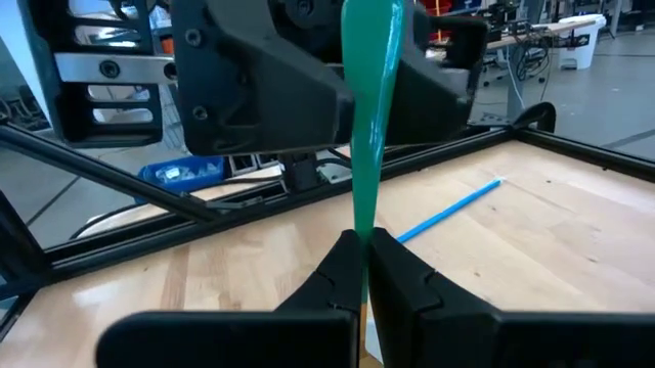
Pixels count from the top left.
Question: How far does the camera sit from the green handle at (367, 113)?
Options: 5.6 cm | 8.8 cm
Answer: 8.8 cm

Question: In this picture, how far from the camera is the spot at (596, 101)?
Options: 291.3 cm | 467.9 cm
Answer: 291.3 cm

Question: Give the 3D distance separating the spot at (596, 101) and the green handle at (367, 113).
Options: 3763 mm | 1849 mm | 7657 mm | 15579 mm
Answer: 3763 mm

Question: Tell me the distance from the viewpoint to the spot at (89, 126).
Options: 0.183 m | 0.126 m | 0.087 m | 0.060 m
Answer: 0.126 m

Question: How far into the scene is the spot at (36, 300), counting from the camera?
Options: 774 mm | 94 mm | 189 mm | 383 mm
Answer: 383 mm

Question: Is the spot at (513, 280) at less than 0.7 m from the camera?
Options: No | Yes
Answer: Yes

